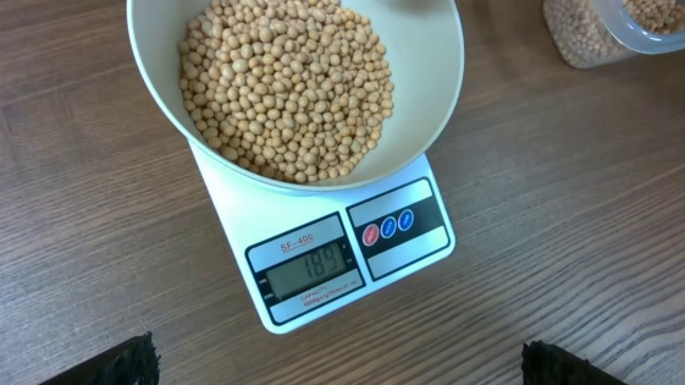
Prompt: Does the ray from the fingers go within 0.046 meters of the bowl seen at [437, 73]? Yes or no?
Response: No.

Prompt: how much further does the gripper need to advance to be level with the scale seen at [326, 275]
[m] Just the number.
Response: 0.154

Prompt: How do I get my jaws over to the tub seen at [624, 31]? Need all three directions. [m] Just the number. Positive means left and down and forward.
Response: (-0.206, -0.070, 0.258)

Prompt: Looking at the image, how far left or right of the fingertips is the scale seen at [326, 275] (m)? Just the number. Positive means left.
Response: 0.016

